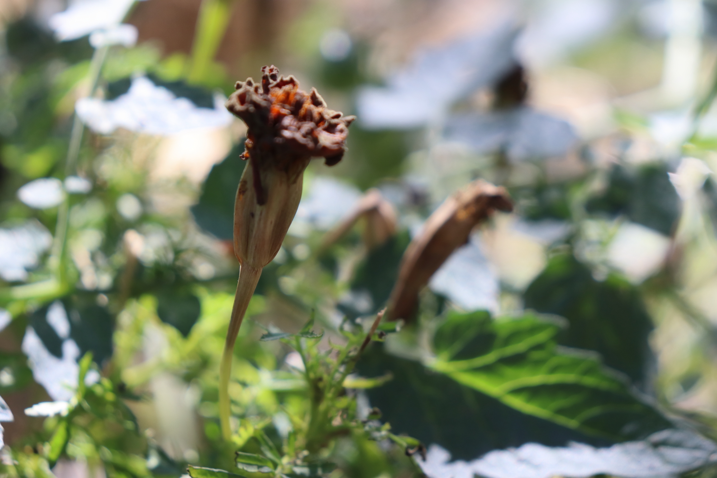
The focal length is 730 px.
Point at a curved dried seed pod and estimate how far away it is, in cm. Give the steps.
Position in the image: (442, 241)
Edge pixels: (388, 317), (489, 184)
Span in the image = sqrt((489 - 388)**2 + (317 - 184)**2) = 167 px
True span ~ 3.1 cm
Depth = focal length * true span / span in the image = 730 * 3.1 / 167 = 13.6 cm
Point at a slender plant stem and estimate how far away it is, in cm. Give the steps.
Position in the image: (69, 171)
Edge pixels: (56, 278), (97, 48)
Span in the image = sqrt((97 - 56)**2 + (278 - 48)**2) = 234 px
True span ~ 4.3 cm
Depth = focal length * true span / span in the image = 730 * 4.3 / 234 = 13.4 cm
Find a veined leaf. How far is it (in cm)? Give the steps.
Position in the image: (505, 390)
Edge pixels: (357, 370), (669, 424)
Span in the image = sqrt((669 - 357)**2 + (424 - 370)**2) = 317 px
True span ~ 5.7 cm
Depth = focal length * true span / span in the image = 730 * 5.7 / 317 = 13.1 cm
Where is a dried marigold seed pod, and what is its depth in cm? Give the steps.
Position in the image: (271, 182)
Edge pixels: (225, 435), (294, 79)
Span in the image = sqrt((294 - 225)**2 + (435 - 79)**2) = 363 px
True span ~ 4.8 cm
Depth = focal length * true span / span in the image = 730 * 4.8 / 363 = 9.7 cm
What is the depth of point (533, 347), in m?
0.135
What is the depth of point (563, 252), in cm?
16.9
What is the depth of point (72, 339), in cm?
12.9
